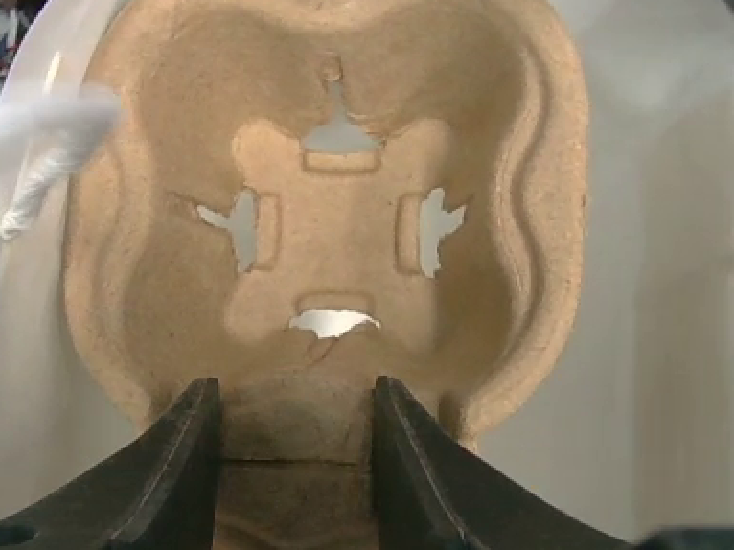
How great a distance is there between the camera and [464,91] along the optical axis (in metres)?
0.162

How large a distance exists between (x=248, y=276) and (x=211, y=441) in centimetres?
6.8

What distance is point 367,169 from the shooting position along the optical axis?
0.184m

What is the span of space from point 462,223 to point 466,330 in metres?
0.023

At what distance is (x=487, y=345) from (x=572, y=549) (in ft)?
0.262

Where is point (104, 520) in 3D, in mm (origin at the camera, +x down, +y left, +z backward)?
(26, 28, -77)

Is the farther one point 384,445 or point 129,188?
point 129,188

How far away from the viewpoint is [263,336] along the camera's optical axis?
178 millimetres

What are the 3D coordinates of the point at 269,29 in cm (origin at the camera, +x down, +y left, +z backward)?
(-5.1, 2.1, -15.9)

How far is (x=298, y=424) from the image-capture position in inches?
5.67

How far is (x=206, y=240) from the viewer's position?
0.579ft

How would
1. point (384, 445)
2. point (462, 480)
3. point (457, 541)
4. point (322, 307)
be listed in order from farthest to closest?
point (322, 307) > point (384, 445) > point (462, 480) > point (457, 541)

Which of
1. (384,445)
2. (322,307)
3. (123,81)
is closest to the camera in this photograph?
(384,445)

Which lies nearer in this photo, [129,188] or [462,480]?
[462,480]

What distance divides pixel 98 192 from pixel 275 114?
0.168 feet

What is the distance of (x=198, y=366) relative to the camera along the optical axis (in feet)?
0.532

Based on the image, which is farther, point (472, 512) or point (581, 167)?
point (581, 167)

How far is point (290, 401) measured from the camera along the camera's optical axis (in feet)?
0.475

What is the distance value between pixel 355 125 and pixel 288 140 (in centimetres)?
1.7

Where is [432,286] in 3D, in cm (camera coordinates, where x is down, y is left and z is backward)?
(0.3, -1.5, -17.9)

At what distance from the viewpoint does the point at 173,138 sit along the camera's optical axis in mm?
165

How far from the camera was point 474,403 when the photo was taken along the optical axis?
14.3 centimetres

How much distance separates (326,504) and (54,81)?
0.097 metres
